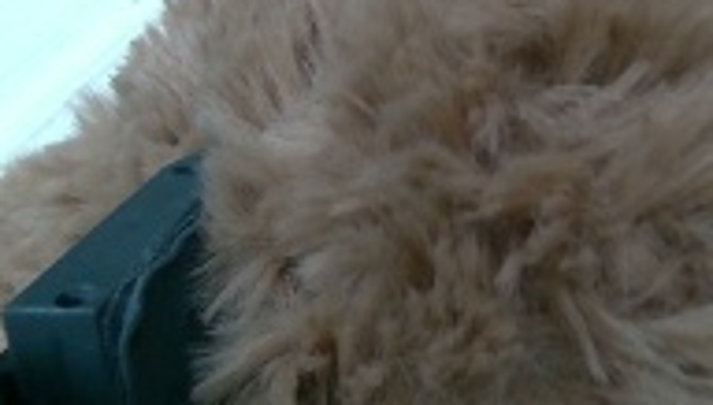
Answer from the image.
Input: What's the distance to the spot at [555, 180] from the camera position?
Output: 6.3cm
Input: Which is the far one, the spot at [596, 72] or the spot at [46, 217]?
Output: the spot at [46, 217]
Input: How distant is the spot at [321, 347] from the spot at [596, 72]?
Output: 3.3cm
